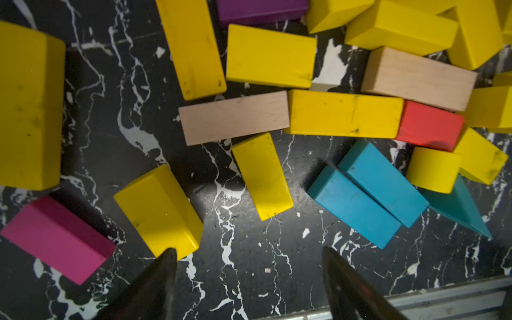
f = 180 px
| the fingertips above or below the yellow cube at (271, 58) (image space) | Below. |
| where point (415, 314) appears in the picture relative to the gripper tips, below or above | Below. |
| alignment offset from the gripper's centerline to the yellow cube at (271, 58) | 14 mm to the right, then 88 mm up. |
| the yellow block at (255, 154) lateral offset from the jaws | 3 mm to the right. |
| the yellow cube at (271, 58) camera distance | 121 mm. |
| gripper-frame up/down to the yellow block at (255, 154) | 30 mm up. |
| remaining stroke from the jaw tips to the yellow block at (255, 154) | 55 mm. |
